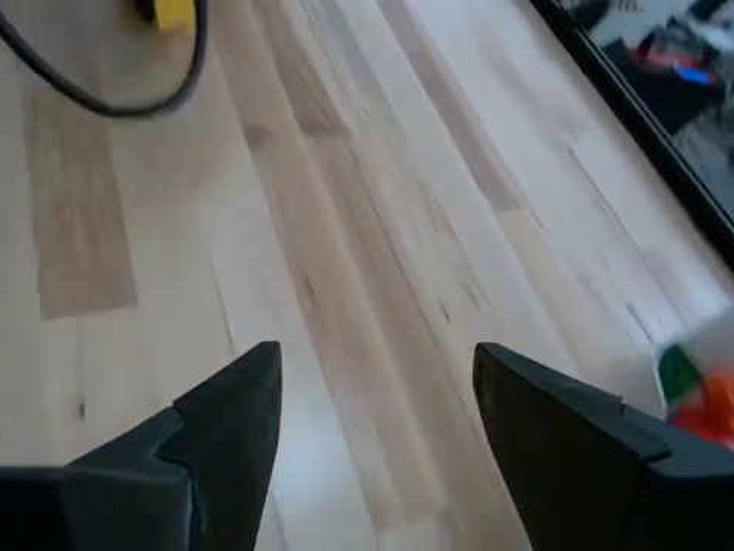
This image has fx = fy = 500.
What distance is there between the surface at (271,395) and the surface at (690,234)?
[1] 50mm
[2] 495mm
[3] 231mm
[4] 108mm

2

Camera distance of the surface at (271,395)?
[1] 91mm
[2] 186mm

1

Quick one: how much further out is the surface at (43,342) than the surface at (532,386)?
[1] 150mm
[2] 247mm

1

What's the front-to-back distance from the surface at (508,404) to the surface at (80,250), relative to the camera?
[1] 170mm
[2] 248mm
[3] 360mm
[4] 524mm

1

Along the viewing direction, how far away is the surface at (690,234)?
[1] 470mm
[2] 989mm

1

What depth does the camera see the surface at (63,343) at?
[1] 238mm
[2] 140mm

1

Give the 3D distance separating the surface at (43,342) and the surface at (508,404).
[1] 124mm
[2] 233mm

2

